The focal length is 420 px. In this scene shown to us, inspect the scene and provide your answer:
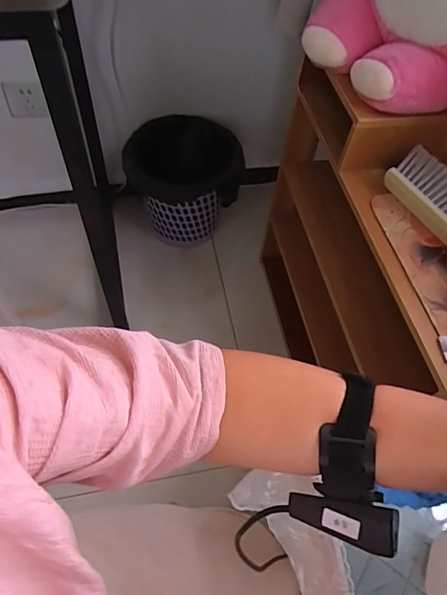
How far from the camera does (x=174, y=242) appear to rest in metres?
1.175

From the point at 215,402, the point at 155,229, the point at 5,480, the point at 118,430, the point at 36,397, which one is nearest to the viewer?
the point at 5,480

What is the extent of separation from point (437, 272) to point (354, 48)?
1.061ft

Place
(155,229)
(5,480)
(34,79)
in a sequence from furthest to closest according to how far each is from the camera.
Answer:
(155,229), (34,79), (5,480)

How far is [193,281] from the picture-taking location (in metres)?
1.214

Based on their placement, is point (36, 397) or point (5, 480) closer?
point (5, 480)

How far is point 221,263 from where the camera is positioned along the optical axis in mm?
1188

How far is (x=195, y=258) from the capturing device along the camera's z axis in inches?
47.00

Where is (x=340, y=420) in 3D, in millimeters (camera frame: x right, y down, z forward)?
(77, 81, 281)

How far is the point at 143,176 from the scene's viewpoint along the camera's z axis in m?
1.007

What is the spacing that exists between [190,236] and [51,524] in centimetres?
97.8

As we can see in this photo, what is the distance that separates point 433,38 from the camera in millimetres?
529

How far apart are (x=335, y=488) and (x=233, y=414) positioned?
8.6 cm

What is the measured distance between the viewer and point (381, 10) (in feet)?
1.887

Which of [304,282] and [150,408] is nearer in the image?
[150,408]

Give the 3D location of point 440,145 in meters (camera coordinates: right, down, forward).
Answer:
(0.328, -0.229, 0.640)

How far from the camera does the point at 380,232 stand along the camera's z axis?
0.577m

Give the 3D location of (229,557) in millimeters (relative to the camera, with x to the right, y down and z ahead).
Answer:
(8, 329, 537)

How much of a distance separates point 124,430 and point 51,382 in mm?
50

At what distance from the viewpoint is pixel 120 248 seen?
1.214 meters

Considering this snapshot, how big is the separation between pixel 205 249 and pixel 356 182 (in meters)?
0.604

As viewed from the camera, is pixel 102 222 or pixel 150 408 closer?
pixel 150 408

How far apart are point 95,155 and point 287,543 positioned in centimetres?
88.7
